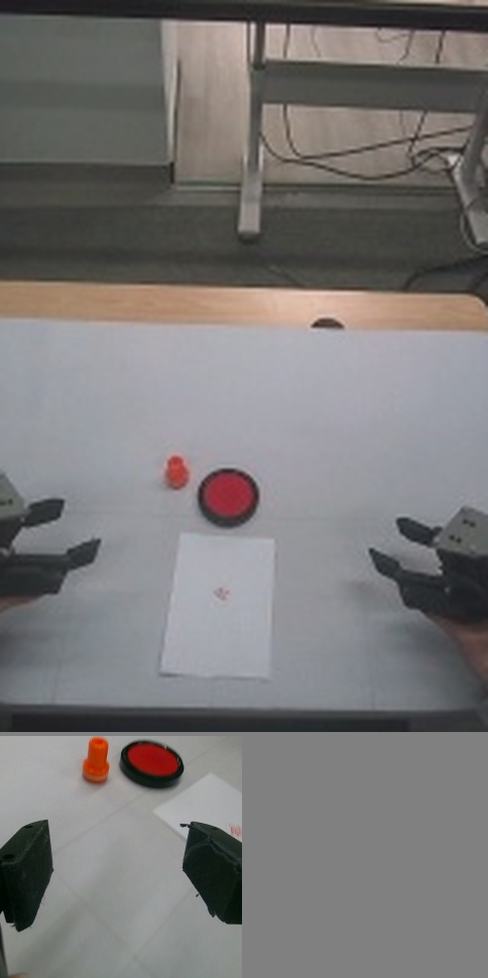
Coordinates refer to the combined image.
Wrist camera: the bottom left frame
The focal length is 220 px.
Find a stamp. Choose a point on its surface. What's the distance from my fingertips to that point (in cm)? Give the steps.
Where the fingertips would meet: pixel (113, 847), depth ≈ 10.8 cm
Stamp: pixel (96, 760), depth ≈ 19.9 cm
Forward = object depth - fingertip depth = 19.9 - 10.8 = 9.1 cm
Right of the fingertips ≈ -1.2 cm
Down from the fingertips ≈ -8.3 cm
Total distance = sqrt(forward^2 + right^2 + down^2) = sqrt(9.1^2 + (-1.2)^2 + (-8.3)^2) = 12.4 cm
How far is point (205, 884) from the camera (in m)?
0.10
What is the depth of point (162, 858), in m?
0.18
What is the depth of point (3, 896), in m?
0.08
